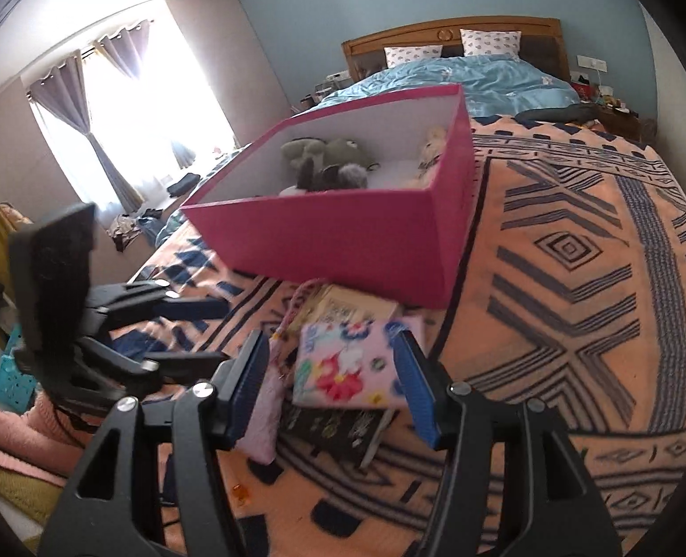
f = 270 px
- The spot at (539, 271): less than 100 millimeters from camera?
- No
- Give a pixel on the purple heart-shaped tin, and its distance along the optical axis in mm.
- No purple heart-shaped tin in view, so I can't say.
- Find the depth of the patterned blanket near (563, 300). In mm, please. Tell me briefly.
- The camera sees the patterned blanket near (563, 300) at a depth of 158 millimeters.
